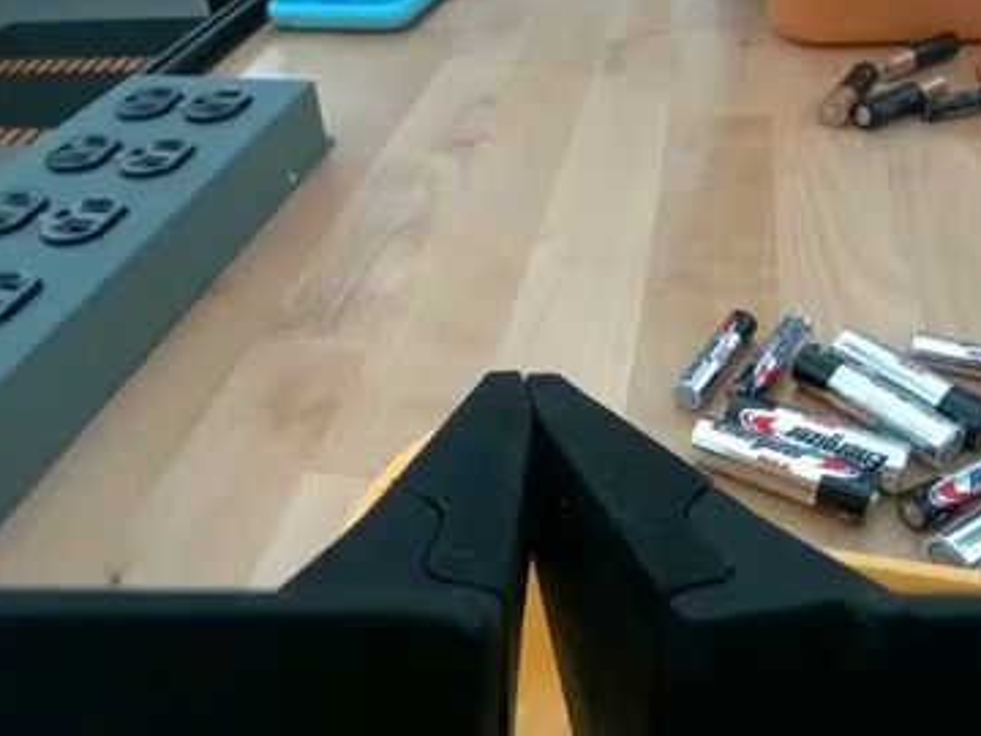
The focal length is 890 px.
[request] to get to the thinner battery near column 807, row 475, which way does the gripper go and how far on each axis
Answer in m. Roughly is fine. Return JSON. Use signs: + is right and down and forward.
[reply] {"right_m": 0.08, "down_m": 0.08, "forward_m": 0.10}
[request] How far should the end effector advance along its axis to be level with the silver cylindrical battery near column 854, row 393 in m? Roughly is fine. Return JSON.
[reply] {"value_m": 0.13}
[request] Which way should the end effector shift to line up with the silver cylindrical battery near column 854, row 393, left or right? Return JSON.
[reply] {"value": "right"}
